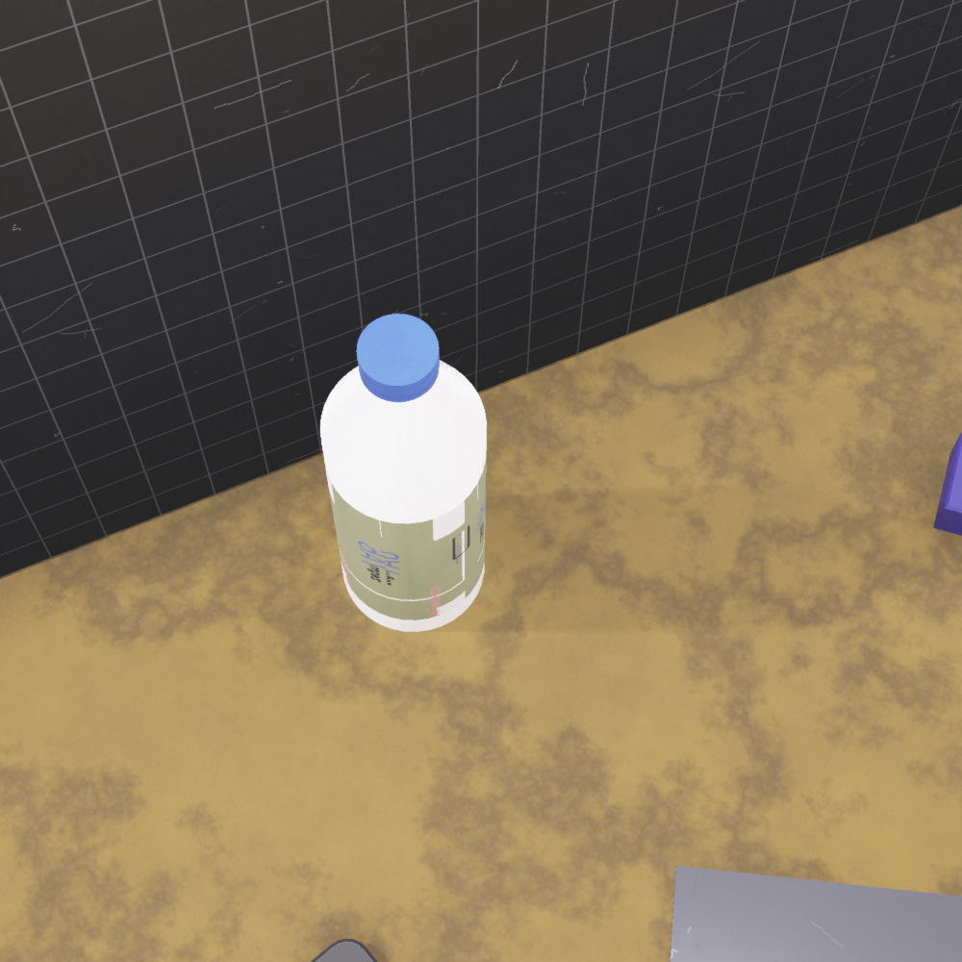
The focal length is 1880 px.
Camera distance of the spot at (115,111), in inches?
31.4
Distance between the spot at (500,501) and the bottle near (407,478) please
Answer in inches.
6.7
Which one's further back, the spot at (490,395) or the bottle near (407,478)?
spot at (490,395)
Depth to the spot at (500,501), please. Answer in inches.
34.9
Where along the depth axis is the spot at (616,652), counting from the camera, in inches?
33.7
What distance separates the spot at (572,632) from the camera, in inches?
33.8
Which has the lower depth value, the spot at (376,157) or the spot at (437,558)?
spot at (437,558)
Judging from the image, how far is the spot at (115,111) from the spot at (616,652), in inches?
12.8
